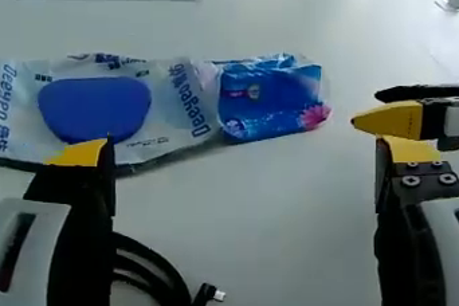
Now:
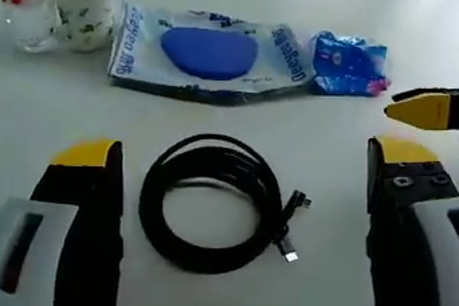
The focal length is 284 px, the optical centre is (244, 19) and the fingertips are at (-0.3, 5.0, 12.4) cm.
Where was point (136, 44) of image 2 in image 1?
[10, 111]
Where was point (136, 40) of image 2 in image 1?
[10, 106]
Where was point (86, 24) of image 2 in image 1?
out of view
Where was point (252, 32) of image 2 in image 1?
[145, 74]
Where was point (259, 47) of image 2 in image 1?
[152, 94]
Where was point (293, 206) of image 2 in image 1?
[203, 299]
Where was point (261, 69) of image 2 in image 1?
[154, 124]
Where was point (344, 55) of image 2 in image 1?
[264, 86]
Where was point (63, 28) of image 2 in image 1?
out of view
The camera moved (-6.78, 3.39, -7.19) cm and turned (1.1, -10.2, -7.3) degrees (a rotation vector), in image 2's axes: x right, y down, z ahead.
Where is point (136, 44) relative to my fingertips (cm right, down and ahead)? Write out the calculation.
Match in image 1: (10, 111)
Lens distortion: too large to triangulate
Depth ≈ 28.1 cm
Right of the camera ≈ -11.4 cm
Down from the camera ≈ 2.7 cm
From the fingertips = (right, down, depth) - fingertips = (-11.4, 2.7, 28.1) - (-0.3, 5.0, 12.4) = (-11.1, -2.3, 15.7) cm
Between the fingers? no
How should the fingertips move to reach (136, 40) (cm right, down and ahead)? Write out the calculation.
Match in image 1: (10, 106)
Lens distortion: too large to triangulate
Depth ≈ 28.4 cm
Right of the camera ≈ -11.5 cm
Down from the camera ≈ 2.3 cm
From the fingertips = (right, down, depth) - fingertips = (-11.5, 2.3, 28.4) - (-0.3, 5.0, 12.4) = (-11.2, -2.7, 16.0) cm
Between the fingers? no
